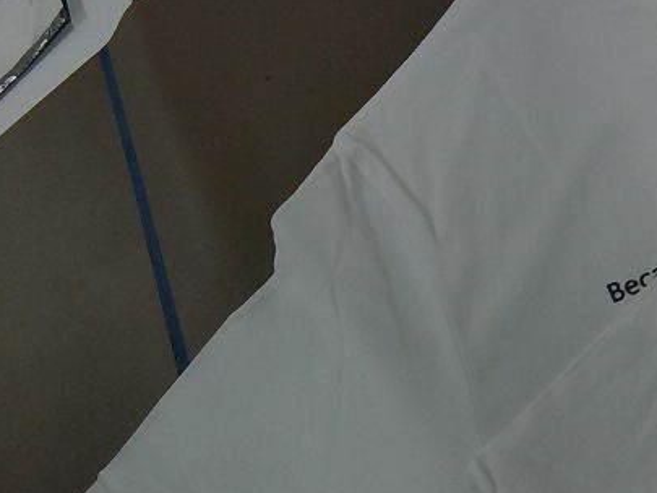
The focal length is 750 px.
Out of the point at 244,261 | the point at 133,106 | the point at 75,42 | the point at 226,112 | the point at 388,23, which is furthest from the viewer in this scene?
the point at 75,42

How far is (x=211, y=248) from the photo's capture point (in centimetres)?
46.4

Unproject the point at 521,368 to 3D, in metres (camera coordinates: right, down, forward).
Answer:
(0.089, 0.056, 0.344)

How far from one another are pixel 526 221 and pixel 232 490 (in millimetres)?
219

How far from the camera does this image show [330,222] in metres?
0.418

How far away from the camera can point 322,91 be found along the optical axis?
0.438 metres

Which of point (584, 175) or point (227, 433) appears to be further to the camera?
point (227, 433)

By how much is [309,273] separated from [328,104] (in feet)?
0.326

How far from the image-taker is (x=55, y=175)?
0.561 metres

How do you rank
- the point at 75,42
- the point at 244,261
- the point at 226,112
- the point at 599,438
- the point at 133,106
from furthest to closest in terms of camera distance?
the point at 75,42 → the point at 133,106 → the point at 226,112 → the point at 244,261 → the point at 599,438

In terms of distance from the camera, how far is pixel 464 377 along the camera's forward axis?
35.9 centimetres

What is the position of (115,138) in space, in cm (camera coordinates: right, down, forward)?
(-14.9, -7.6, 53.2)

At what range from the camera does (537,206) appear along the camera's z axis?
35.4 centimetres

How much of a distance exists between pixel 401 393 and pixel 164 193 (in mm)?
216

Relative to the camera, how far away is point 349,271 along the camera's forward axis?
1.332 ft

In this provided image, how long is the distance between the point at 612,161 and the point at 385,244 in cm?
12.1

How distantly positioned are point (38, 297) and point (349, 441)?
0.278 m

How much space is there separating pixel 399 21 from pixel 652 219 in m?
0.180

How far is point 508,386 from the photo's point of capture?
0.346 meters

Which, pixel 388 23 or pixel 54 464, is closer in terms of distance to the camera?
pixel 388 23

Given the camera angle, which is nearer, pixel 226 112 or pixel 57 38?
pixel 226 112

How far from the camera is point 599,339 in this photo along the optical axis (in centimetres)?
32.8

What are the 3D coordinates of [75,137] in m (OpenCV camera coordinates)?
(-0.186, -0.081, 0.558)
